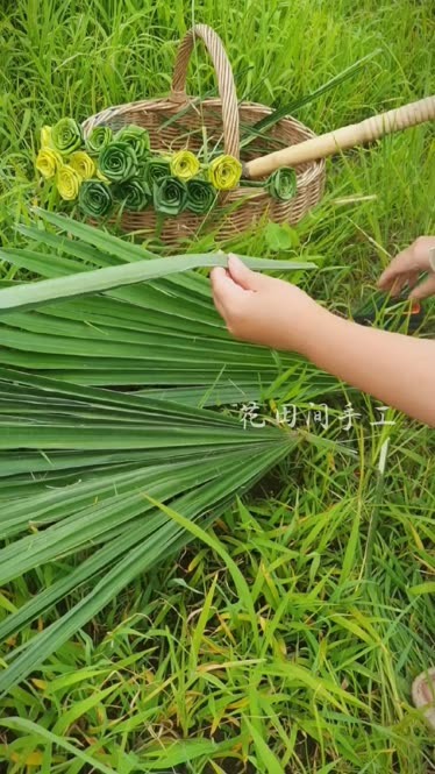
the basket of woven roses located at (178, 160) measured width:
1.3 feet
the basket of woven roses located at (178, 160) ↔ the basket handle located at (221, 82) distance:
0.4 feet
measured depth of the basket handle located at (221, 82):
6.4 feet
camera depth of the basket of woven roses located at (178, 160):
6.4 feet
